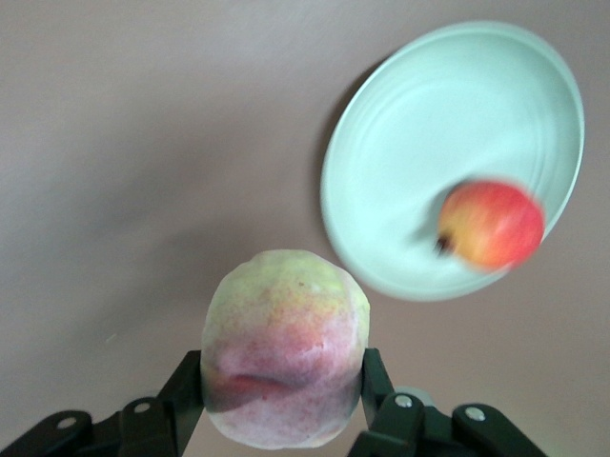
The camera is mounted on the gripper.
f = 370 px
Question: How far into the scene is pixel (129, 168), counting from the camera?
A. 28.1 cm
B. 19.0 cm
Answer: A

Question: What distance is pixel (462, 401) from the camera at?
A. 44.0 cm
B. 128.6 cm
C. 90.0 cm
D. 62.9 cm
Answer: A

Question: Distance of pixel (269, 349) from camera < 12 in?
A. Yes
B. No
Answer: A

